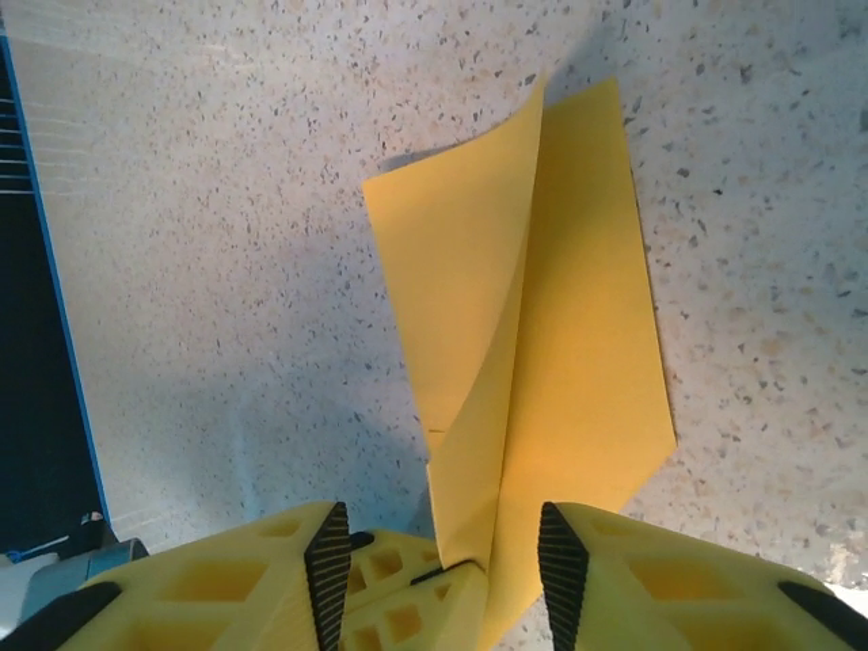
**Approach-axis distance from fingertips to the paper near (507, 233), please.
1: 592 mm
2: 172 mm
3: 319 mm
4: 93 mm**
4

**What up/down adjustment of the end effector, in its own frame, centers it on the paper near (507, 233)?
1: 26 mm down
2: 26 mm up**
2

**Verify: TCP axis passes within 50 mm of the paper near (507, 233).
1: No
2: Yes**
2

